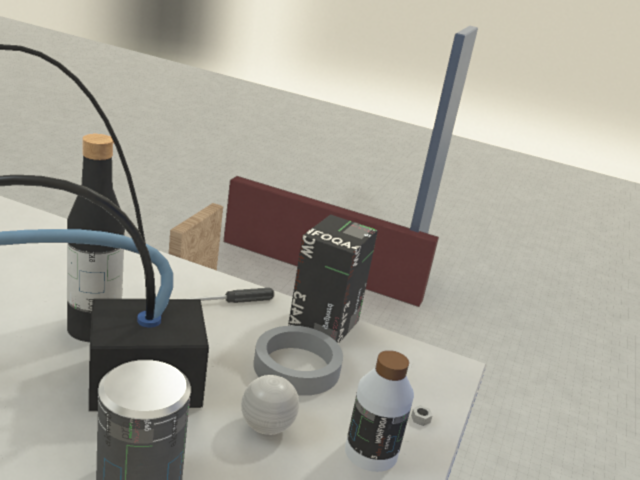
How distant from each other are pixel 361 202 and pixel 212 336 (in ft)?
9.705

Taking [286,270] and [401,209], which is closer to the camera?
[286,270]

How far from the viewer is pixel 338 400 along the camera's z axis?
0.796 meters

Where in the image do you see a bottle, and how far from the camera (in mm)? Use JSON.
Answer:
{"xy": [90, 260], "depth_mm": 774}

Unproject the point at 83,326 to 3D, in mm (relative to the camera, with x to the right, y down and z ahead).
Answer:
(-263, 96, 811)

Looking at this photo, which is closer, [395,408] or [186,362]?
[395,408]

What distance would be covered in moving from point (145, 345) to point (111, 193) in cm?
17.2

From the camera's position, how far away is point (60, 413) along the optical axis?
28.04 inches

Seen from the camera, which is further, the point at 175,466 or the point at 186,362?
the point at 186,362

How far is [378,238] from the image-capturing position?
9.397 feet

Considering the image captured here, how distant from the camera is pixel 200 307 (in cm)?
77.5

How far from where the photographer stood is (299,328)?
2.846 ft

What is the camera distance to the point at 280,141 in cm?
445.4

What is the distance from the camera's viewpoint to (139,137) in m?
4.140

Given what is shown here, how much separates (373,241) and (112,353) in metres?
0.343

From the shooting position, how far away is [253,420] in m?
0.705

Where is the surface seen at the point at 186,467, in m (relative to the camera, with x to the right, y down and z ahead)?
(-0.123, 0.210, 0.675)

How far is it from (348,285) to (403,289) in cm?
208.2
